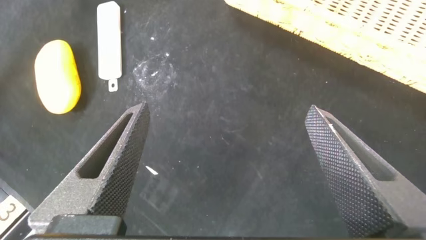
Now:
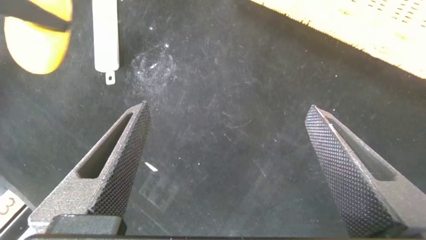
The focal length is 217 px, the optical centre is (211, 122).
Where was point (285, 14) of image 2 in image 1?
[278, 25]
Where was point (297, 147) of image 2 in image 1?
[292, 150]
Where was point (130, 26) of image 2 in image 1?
[132, 36]
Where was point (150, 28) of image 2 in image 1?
[152, 38]
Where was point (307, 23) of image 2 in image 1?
[299, 34]
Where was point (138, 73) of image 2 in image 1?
[139, 80]
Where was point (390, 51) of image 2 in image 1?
[374, 59]
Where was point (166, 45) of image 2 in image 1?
[167, 54]
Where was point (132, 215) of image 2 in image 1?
[132, 218]
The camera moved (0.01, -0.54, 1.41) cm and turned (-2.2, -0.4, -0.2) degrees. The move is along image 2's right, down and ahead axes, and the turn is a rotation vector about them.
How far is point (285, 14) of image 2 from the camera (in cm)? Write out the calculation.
Match in image 1: (278, 25)
Lens distortion: small
Corrected for the turn = (278, 25) rotated by (2.2, 0.4, 0.2) degrees = (281, 15)
Disparity in x = 281 - 285 = -4 px, too small to triangulate
Depth by eye ~ 27.1 cm
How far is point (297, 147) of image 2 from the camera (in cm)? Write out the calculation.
Match in image 1: (292, 150)
Lens distortion: small
Corrected for the turn = (292, 150) rotated by (2.2, 0.4, 0.2) degrees = (293, 142)
Disparity in y = 142 - 147 = -5 px, too small to triangulate
Depth by eye ~ 26.6 cm
